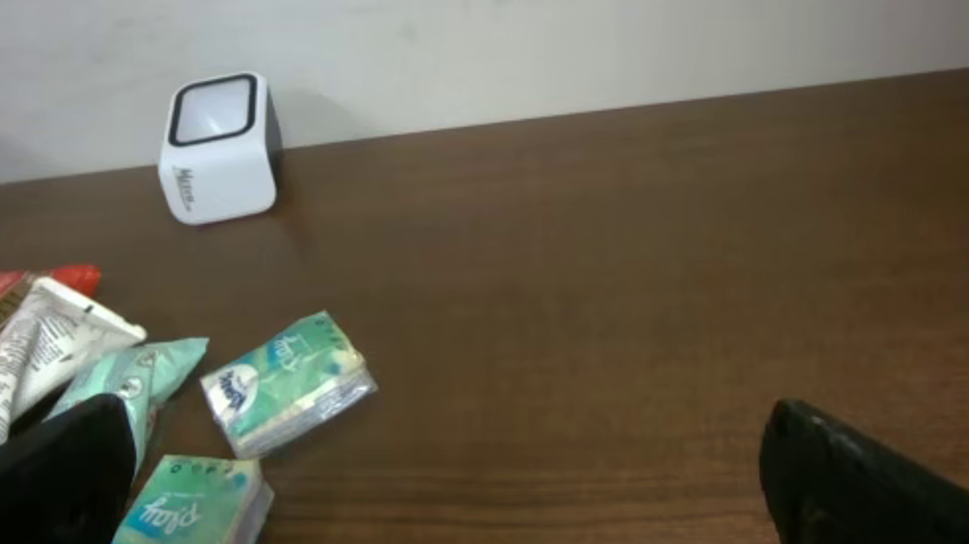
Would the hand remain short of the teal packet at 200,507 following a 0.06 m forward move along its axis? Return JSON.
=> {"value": true}
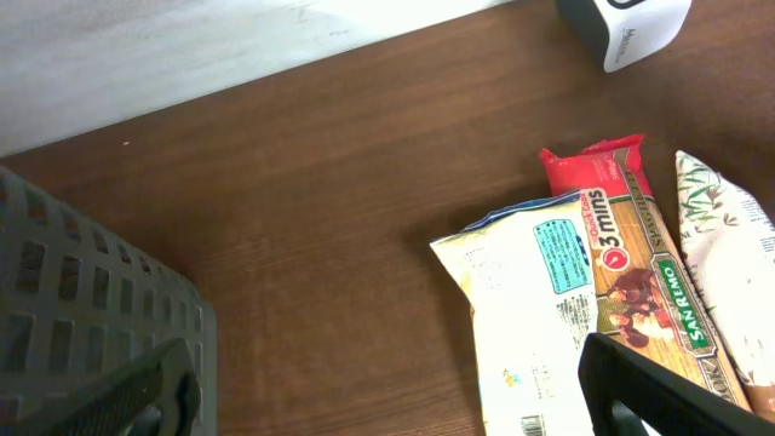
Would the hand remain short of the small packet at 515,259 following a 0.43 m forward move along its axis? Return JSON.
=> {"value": false}
